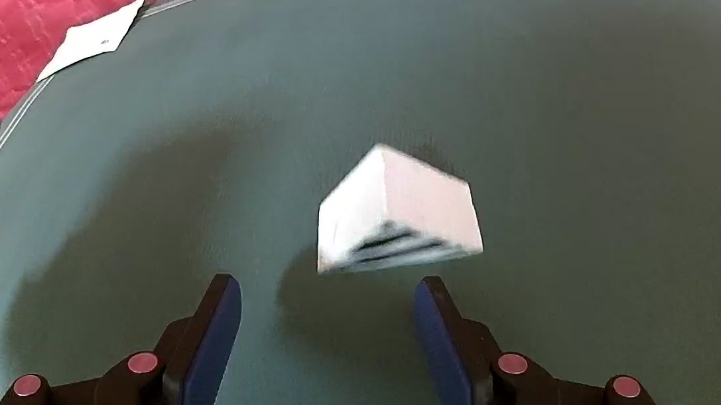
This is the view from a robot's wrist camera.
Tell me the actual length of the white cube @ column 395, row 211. About 5.7 centimetres.
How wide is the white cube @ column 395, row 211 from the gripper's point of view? Maybe 4.1 centimetres.
